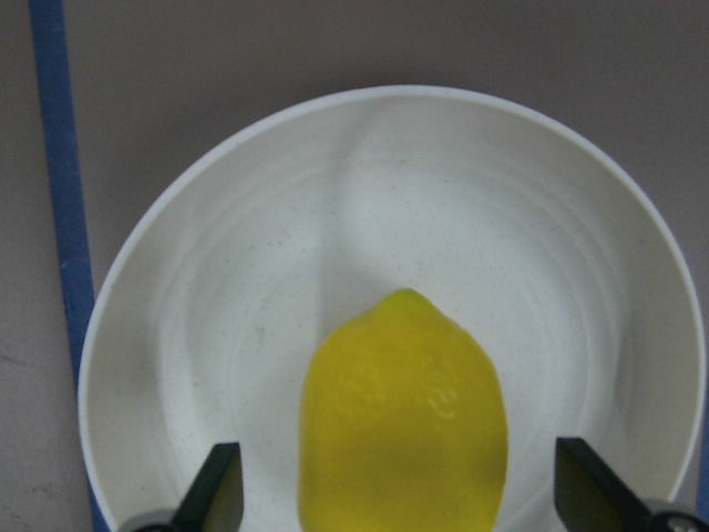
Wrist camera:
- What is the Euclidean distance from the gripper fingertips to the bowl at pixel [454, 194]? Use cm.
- 8.5 centimeters
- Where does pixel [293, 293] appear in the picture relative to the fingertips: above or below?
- above
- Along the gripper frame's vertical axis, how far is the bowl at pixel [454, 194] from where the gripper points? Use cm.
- up by 8.0 centimeters
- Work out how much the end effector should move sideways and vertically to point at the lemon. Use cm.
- right by 0.0 centimeters, up by 2.1 centimeters
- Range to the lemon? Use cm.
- 12.9 centimeters
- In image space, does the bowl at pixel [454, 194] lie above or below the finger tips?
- above
